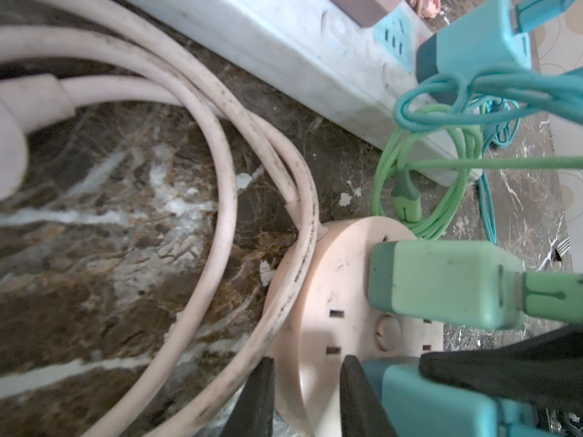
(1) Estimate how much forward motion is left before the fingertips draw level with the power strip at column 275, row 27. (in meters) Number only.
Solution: 0.058
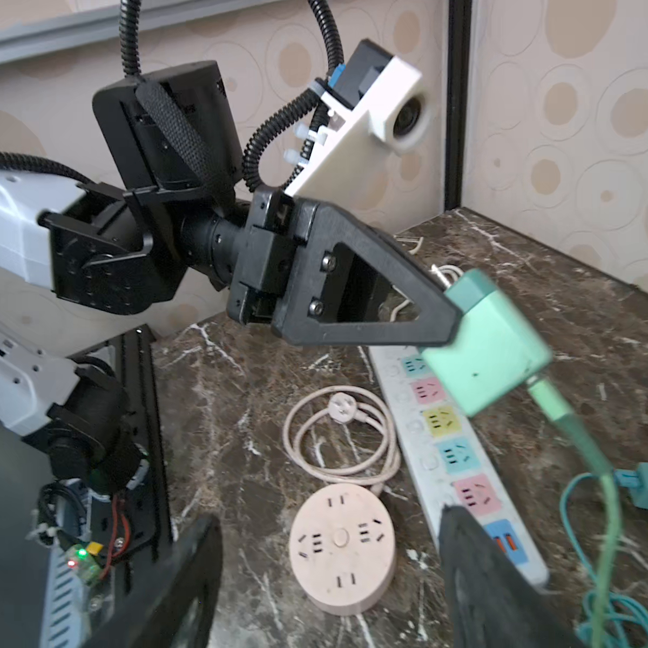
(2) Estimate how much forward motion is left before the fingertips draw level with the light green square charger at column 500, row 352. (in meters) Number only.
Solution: 0.060
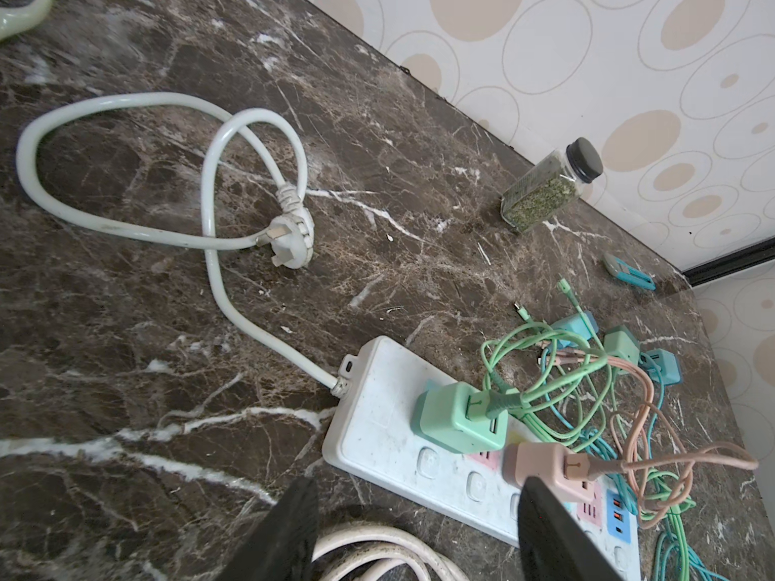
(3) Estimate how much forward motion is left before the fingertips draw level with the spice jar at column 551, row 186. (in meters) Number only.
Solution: 0.312
